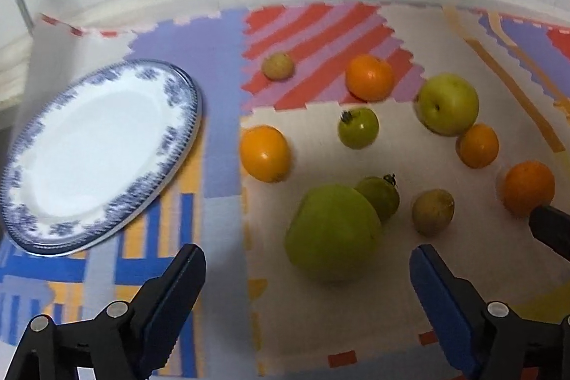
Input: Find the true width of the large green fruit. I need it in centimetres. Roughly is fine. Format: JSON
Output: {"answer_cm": 4}
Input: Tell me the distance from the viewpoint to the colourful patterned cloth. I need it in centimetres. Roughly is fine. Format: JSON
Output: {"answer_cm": 15}
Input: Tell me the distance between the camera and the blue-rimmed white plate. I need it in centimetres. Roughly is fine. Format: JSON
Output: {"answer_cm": 25}
